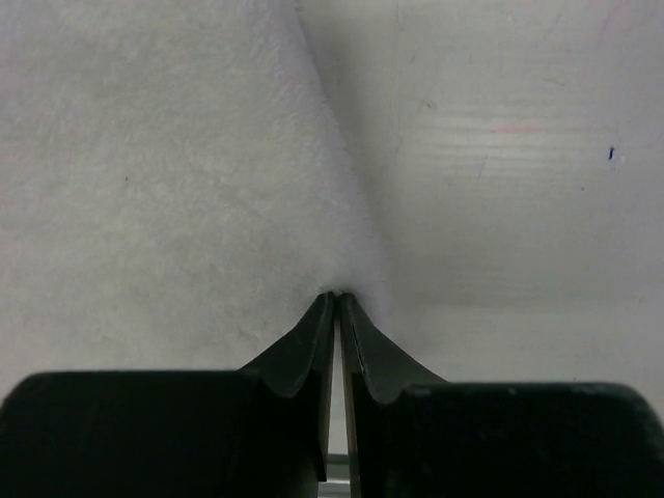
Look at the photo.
What's the 3D distance the spot at (283, 357) to the spot at (209, 239) (inches)? A rough figure will do. Number only. -> 3
In this picture, how far from the camera is the spot at (25, 162) (inches)? A rough figure will do. Number only. -> 6
How far does the camera sit from the spot at (22, 166) (inches)? A rough figure will do. Number only. -> 6
What is the depth value of the spot at (33, 39) (inches)? A rough figure will do. Number only. -> 5
The spot at (283, 357) and the spot at (292, 57): which is further from the camera? -> spot at (292, 57)
